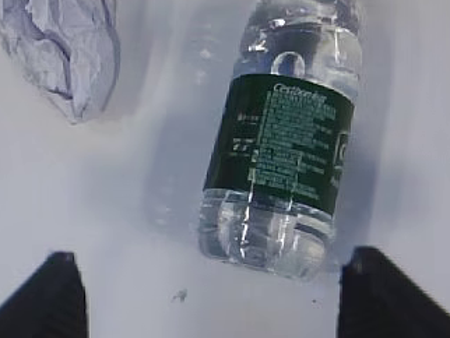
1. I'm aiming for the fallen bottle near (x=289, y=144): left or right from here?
right
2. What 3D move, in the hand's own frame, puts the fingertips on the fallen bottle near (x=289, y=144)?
right by 1.5 inches, down by 2.1 inches, forward by 6.4 inches
